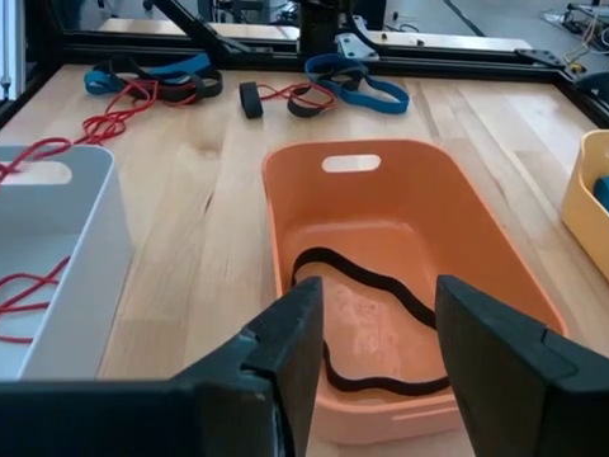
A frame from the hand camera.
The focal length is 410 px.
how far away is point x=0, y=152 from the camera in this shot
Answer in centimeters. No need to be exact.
30
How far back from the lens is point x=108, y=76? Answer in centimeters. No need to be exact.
51
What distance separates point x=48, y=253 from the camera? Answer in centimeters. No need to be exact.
33
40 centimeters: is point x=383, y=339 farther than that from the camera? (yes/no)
No
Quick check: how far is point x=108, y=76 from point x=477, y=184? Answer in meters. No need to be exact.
0.44
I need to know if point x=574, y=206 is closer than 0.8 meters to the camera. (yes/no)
Yes
